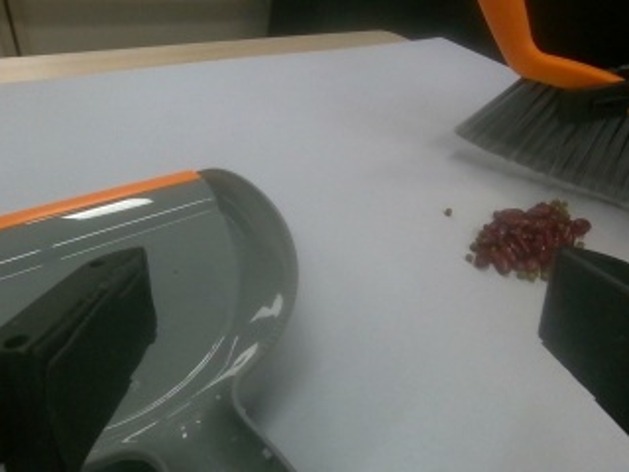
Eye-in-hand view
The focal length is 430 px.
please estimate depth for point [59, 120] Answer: 10.8in
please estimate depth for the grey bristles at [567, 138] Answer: 12.4in
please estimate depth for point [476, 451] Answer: 6.3in
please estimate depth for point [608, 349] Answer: 2.9in
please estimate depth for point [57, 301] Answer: 2.6in
